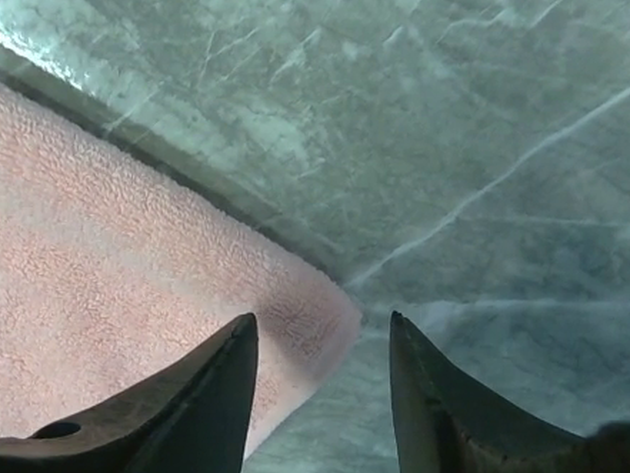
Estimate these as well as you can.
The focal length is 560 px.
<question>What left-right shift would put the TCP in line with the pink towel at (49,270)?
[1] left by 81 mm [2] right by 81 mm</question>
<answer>1</answer>
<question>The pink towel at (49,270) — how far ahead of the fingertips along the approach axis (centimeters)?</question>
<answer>2.0 cm</answer>
